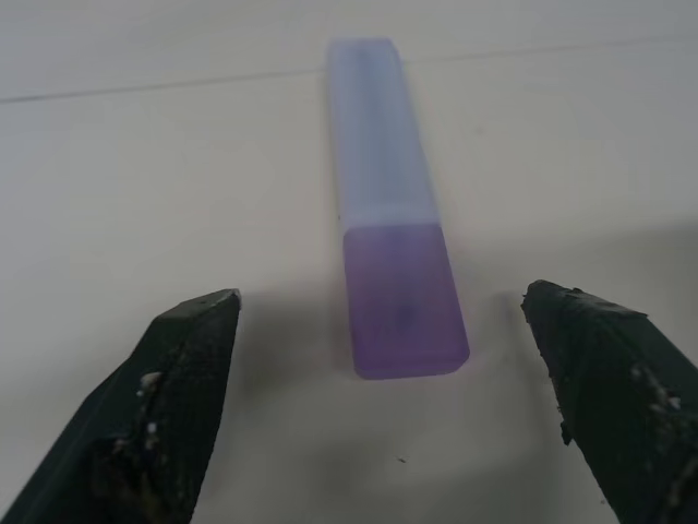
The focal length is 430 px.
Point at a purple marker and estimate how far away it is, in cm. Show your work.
Pixel: (395, 207)
Edge pixels: (340, 213), (435, 202)
Size in the image = sqrt((435 - 340)^2 + (213 - 202)^2) = 96 px
Real size ≈ 2.7 cm
Distance = focal length * real size / size in the image = 430 * 2.7 / 96 = 12.1 cm
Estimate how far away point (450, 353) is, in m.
0.099
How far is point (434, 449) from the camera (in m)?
0.101
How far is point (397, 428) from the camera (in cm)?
10.3
